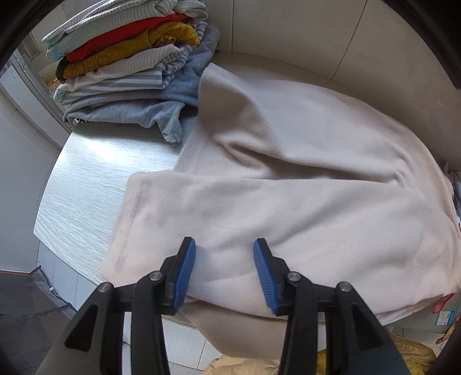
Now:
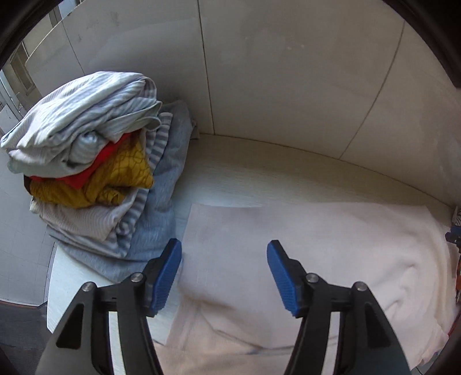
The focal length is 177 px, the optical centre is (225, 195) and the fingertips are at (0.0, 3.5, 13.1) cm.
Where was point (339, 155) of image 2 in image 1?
[331, 76]
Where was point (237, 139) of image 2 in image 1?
[249, 54]
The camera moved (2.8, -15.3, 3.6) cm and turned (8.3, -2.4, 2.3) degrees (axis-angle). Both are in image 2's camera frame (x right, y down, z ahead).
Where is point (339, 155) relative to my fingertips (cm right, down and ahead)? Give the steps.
In image 1: (331, 76)
Lens distortion: too large to triangulate
Depth ≈ 21.1 cm
Right of the camera ≈ 16.4 cm
Down from the camera ≈ -5.7 cm
From the fingertips = (right, down, depth) - fingertips = (16.4, -5.7, 21.1) - (0.0, 3.5, 13.1) = (16.4, -9.2, 8.0) cm
Is that point where the fingertips would close? no
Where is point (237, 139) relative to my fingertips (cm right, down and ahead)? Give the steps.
In image 1: (249, 54)
Lens distortion: too large to triangulate
Depth ≈ 23.7 cm
Right of the camera ≈ 1.7 cm
Down from the camera ≈ -7.7 cm
From the fingertips = (right, down, depth) - fingertips = (1.7, -7.7, 23.7) - (0.0, 3.5, 13.1) = (1.7, -11.2, 10.6) cm
Is that point where the fingertips would close? no
